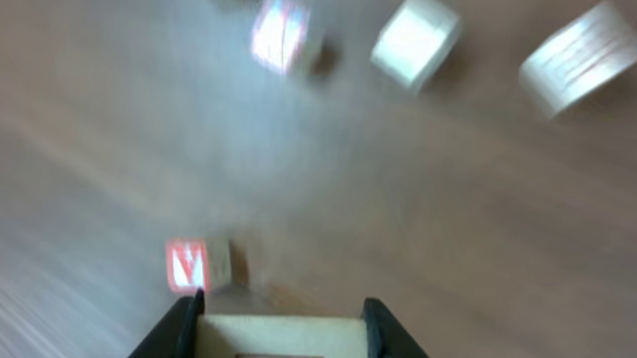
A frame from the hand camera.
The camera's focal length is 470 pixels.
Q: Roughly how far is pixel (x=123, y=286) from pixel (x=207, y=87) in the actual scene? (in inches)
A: 6.3 inches
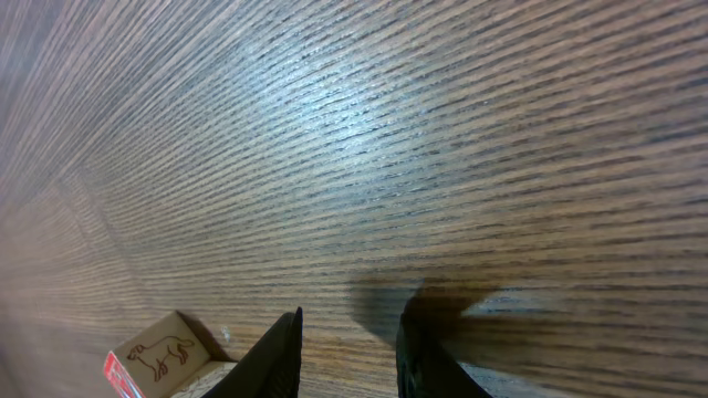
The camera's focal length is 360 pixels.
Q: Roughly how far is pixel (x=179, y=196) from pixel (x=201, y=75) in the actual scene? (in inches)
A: 1.9 inches
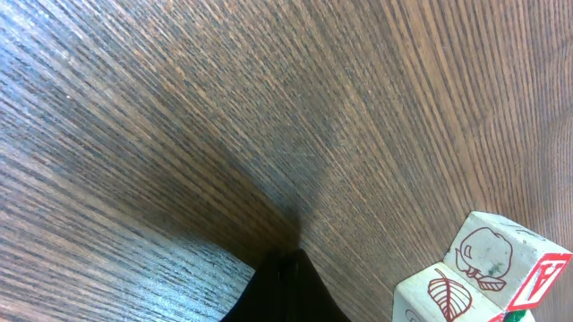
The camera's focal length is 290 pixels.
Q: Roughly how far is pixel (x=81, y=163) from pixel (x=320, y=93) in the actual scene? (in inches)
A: 2.3 inches
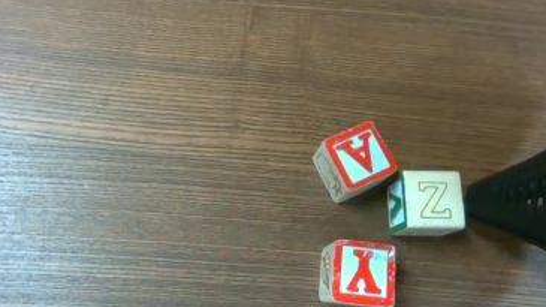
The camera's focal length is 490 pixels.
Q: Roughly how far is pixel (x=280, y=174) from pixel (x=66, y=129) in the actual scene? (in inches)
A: 4.8 inches
